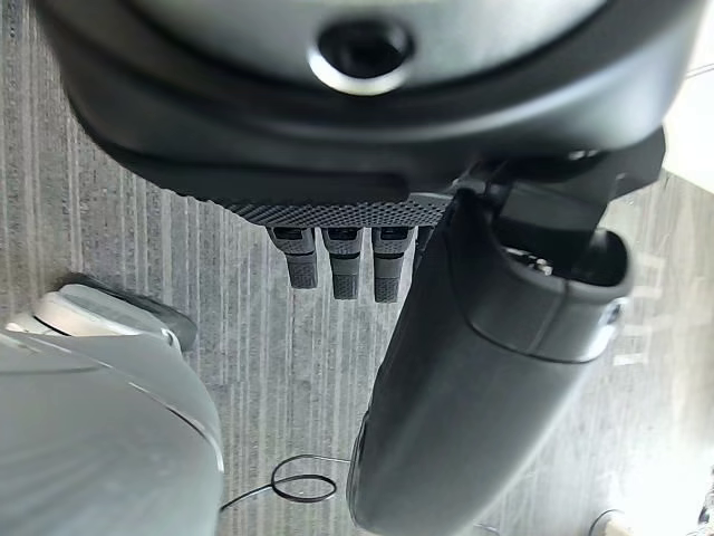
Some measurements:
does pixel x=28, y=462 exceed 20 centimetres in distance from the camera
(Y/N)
N

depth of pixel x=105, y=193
About 0.513 metres.

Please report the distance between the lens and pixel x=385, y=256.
About 0.152 metres from the camera.

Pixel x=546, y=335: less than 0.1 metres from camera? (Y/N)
Y

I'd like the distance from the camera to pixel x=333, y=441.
The depth is 0.749 metres.

